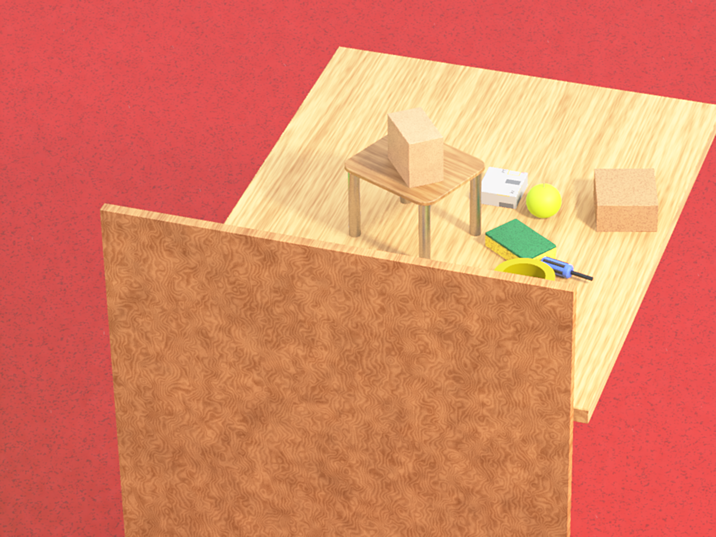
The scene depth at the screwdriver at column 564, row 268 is 5.5 metres.
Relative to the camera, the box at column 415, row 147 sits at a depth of 5.4 metres.
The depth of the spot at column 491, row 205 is 5.7 metres.
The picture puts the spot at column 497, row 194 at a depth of 5.6 metres.
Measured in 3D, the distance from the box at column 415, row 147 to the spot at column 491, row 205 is 0.3 metres.
